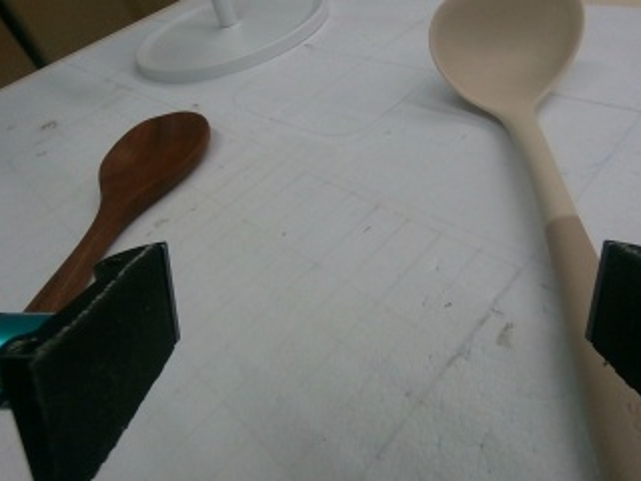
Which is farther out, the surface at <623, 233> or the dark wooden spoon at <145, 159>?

dark wooden spoon at <145, 159>

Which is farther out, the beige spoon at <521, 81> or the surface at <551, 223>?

beige spoon at <521, 81>

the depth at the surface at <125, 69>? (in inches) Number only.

18.6

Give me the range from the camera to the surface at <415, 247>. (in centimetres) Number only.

20.2

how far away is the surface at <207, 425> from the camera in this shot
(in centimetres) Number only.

16.7

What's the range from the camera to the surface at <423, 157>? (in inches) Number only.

9.7

